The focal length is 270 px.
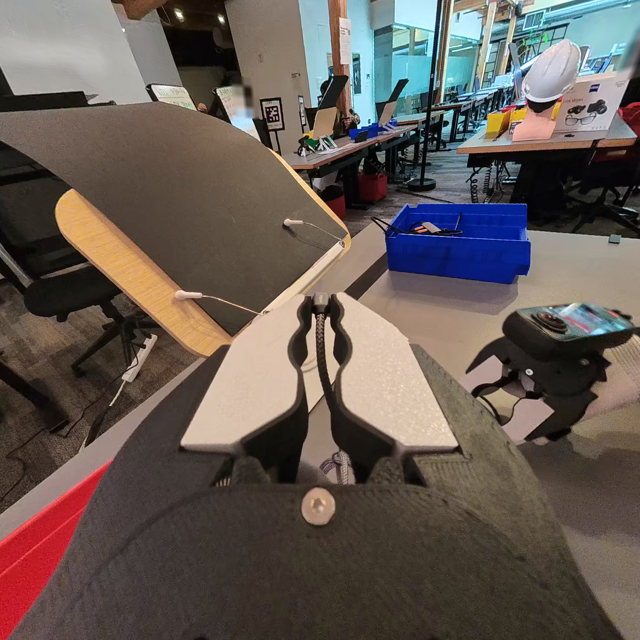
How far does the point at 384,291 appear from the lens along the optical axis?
61.8cm

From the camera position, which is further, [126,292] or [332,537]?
[126,292]

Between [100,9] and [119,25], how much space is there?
0.19 meters

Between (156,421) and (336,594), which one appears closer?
(336,594)

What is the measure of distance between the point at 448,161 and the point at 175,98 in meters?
4.96

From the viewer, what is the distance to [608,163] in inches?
69.54

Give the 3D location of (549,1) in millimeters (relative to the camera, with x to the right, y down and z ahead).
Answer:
(3905, -5419, 4569)

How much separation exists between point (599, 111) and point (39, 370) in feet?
11.79

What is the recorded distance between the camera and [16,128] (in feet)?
1.01

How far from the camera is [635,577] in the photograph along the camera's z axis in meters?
0.23

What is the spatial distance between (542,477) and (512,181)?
414.3 cm

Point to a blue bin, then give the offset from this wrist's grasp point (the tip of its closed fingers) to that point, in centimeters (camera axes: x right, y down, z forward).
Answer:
(457, 256), offset (29.4, -12.6, 43.4)

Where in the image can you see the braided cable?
[322, 339]

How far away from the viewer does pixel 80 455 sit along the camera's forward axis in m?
0.40

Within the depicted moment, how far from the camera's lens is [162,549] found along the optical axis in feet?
0.14

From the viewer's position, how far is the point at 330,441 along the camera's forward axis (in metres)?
0.36

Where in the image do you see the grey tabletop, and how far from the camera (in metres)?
(450, 311), 0.531 metres

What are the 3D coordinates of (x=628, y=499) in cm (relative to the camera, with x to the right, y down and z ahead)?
(31.2, 18.1, 27.1)

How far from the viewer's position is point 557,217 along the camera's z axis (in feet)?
7.80

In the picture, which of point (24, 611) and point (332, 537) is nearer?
point (332, 537)

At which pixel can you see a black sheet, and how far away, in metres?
(166, 194), 0.319 metres
